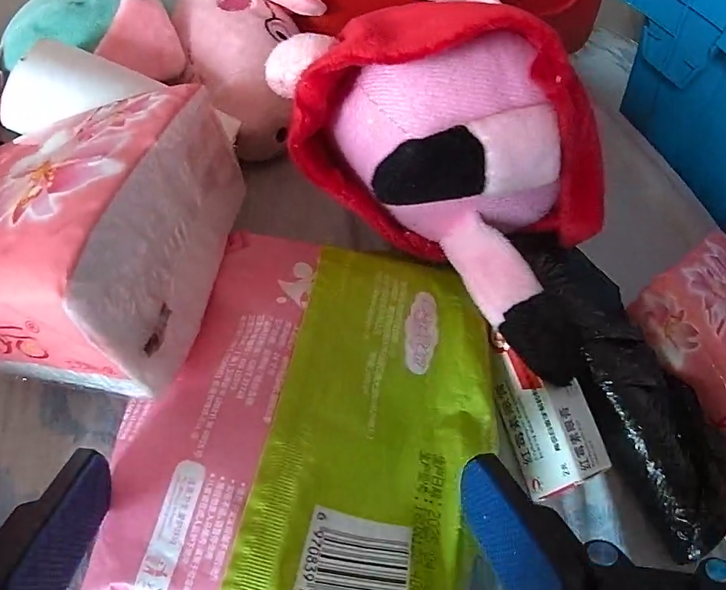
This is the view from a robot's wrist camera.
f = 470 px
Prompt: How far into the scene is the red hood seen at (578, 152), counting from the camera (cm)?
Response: 13

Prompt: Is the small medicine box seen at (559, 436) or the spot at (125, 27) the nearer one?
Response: small medicine box seen at (559, 436)

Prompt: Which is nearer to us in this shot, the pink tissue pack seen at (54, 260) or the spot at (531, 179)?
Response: pink tissue pack seen at (54, 260)

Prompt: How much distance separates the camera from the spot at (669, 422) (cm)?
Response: 14

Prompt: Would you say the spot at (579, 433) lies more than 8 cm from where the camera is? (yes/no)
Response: Yes.

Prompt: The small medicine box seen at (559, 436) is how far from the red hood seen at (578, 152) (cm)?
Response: 8

